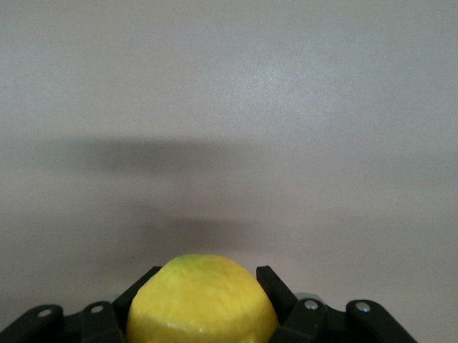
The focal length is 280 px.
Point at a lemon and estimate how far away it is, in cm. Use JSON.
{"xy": [202, 298], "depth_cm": 9.7}
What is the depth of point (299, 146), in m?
0.247
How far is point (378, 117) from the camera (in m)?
0.243
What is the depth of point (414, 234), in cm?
26.0
